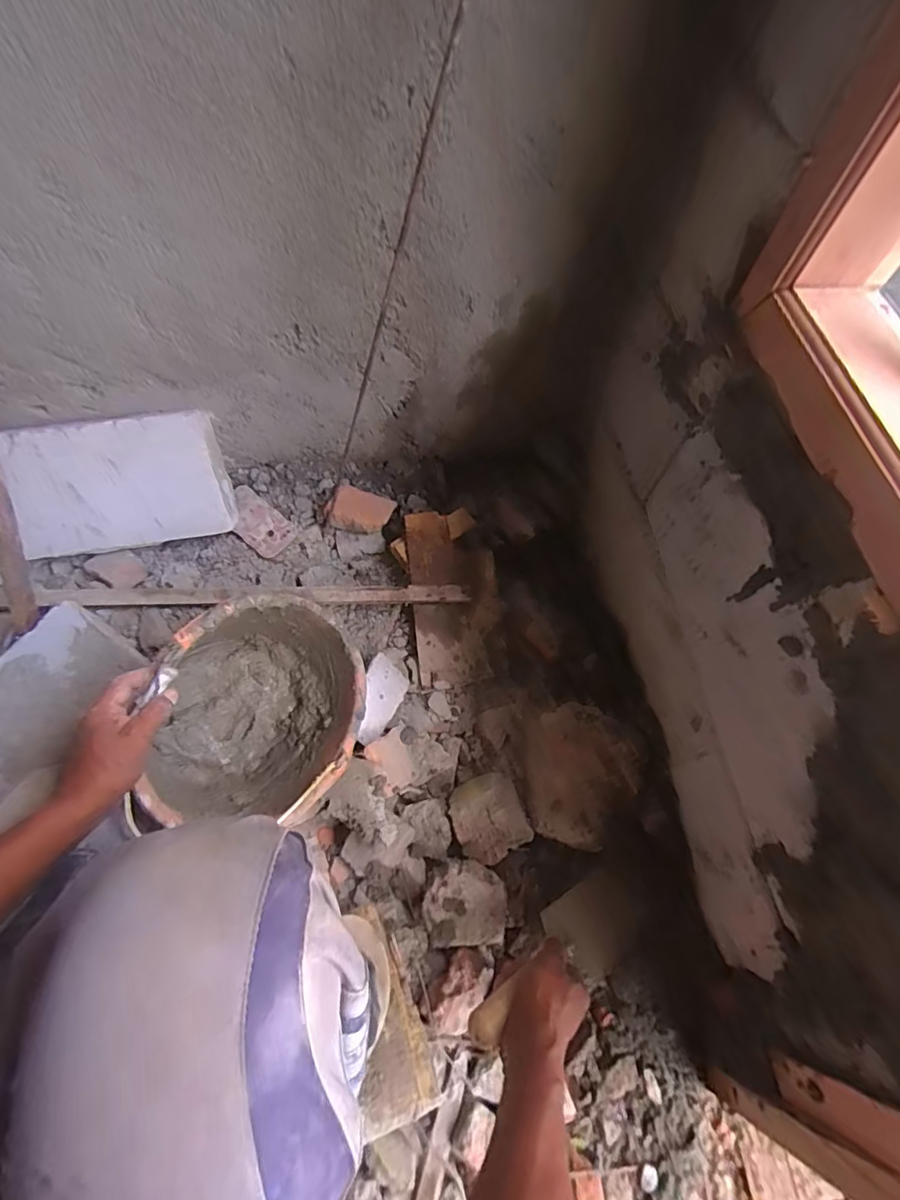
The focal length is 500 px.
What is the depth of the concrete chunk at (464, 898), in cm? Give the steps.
Edges: (464, 859), (464, 948)
True span: about 11.3 cm
Apparent span = 948 - 859 = 89 px
Distance = focal length * true span / apparent span = 500 * 11.3 / 89 = 63.5 cm
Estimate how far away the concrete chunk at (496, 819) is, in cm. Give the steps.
Edges: (470, 779), (504, 859)
True span: about 11.9 cm
Apparent span = sqrt((504 - 470)^2 + (859 - 779)^2) = 87 px
Distance = focal length * true span / apparent span = 500 * 11.9 / 87 = 68.4 cm
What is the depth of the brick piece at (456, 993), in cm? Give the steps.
Edges: (481, 949), (434, 1036)
True span: about 12.1 cm
Apparent span = sqrt((481 - 434)^2 + (1036 - 949)^2) = 99 px
Distance = focal length * true span / apparent span = 500 * 12.1 / 99 = 61.1 cm
